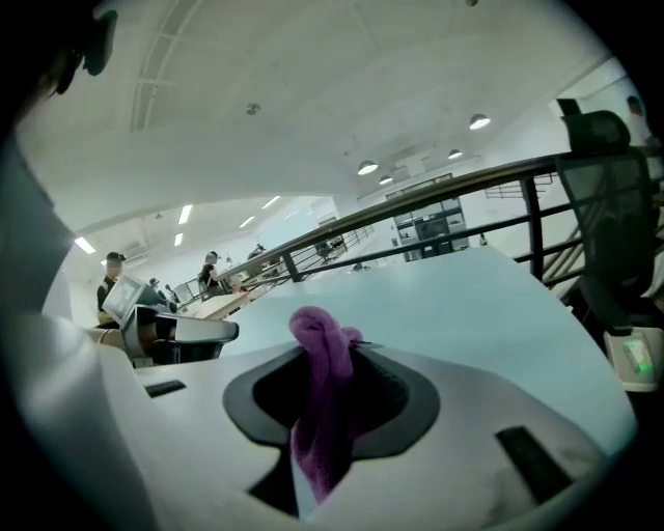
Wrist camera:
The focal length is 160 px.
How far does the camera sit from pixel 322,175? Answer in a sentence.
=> The camera sees pixel 322,175 at a depth of 425 cm.
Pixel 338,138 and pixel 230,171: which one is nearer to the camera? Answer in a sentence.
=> Depth-wise, of pixel 338,138 and pixel 230,171, the nearer is pixel 230,171.
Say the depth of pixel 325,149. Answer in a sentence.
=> The range from the camera to pixel 325,149 is 384 cm.
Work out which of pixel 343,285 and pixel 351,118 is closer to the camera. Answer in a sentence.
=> Looking at pixel 343,285 and pixel 351,118, the camera sits closer to pixel 343,285.
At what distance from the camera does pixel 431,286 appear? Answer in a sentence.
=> Pixel 431,286 sits 40 cm from the camera.
